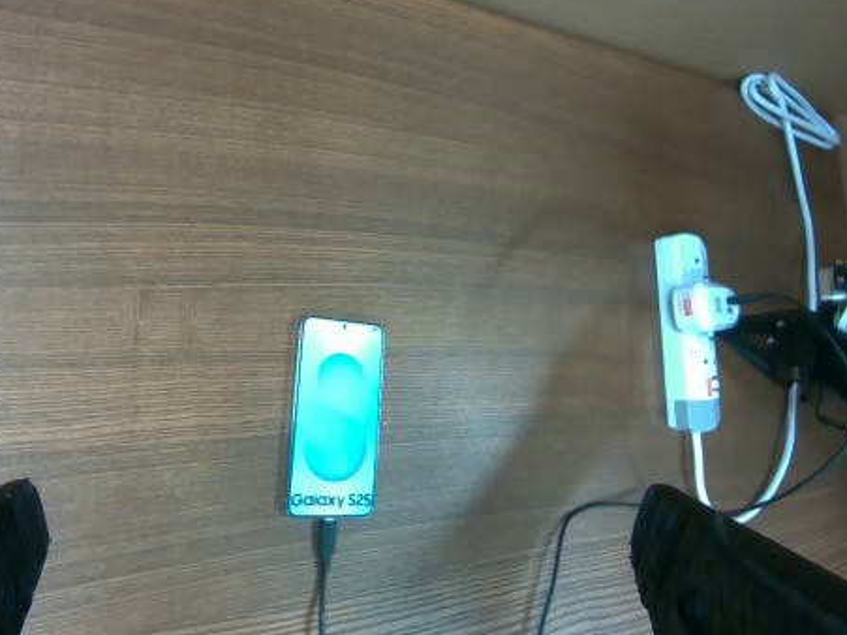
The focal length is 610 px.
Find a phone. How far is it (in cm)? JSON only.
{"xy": [340, 346], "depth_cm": 46.3}
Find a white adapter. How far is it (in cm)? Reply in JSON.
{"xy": [688, 344], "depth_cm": 62.0}
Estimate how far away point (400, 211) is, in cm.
51.0
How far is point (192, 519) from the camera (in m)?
0.406
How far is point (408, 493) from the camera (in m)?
0.481
